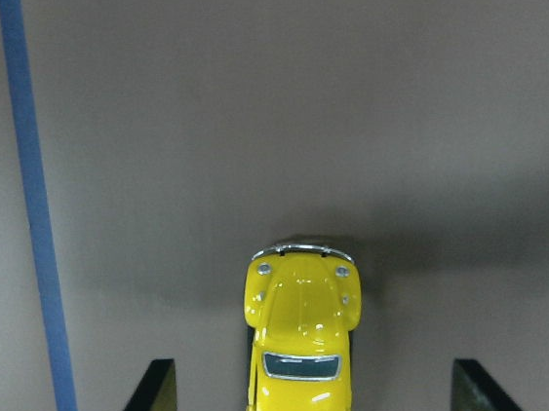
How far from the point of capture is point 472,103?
189 millimetres

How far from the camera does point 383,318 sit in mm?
203

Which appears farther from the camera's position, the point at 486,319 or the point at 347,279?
the point at 486,319

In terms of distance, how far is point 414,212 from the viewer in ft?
0.641

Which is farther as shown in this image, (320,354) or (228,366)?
(228,366)

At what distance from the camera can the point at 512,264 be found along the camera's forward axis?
197mm

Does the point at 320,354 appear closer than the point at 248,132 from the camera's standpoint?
Yes

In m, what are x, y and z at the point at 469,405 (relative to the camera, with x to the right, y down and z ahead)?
(0.057, 0.058, 0.131)

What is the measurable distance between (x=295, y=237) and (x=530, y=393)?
5.15 inches

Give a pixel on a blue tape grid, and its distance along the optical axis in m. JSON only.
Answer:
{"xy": [254, 119], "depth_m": 0.192}

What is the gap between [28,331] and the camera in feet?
0.692

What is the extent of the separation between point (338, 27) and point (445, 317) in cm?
13.4

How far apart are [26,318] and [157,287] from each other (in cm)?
6.4

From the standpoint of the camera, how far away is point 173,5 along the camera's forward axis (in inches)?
7.37

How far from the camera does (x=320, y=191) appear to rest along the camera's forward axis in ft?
0.642

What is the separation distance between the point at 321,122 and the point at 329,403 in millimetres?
113

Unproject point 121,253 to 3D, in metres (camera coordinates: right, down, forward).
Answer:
(-0.069, 0.022, 0.204)

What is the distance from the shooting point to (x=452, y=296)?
200 millimetres
